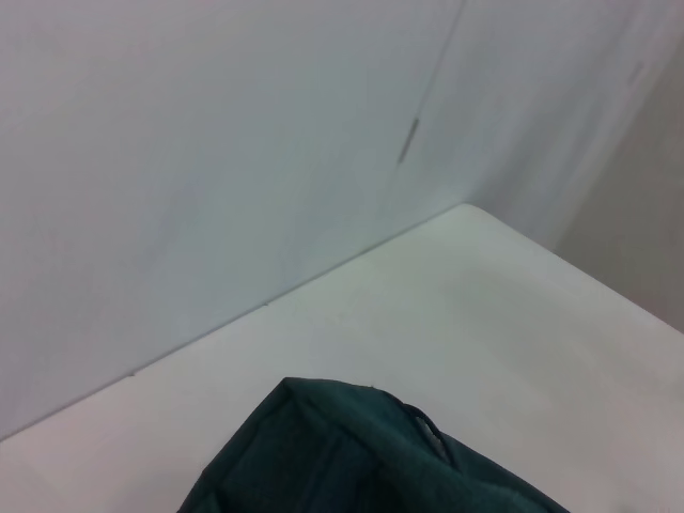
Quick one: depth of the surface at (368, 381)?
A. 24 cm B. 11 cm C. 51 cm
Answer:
C.
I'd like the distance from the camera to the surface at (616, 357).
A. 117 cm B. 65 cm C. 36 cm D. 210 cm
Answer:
B.
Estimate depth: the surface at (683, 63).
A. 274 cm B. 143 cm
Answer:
B.
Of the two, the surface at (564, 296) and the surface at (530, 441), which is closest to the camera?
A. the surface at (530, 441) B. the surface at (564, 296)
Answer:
A.
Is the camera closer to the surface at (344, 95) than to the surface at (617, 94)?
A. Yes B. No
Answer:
A.
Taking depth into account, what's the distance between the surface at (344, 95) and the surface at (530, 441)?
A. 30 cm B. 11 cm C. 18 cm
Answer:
A.
